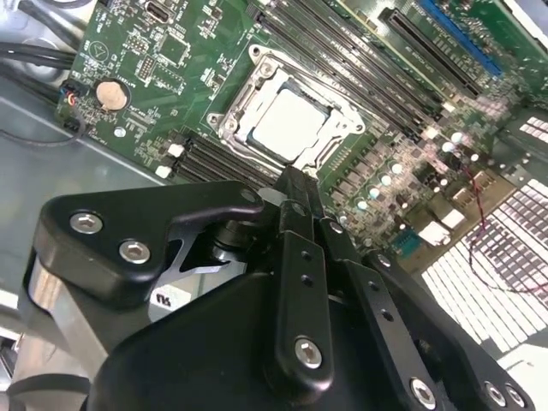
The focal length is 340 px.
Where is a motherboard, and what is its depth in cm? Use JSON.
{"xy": [385, 98], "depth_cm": 24.8}
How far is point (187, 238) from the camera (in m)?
0.094
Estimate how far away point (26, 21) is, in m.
0.225
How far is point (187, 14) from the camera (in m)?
0.215
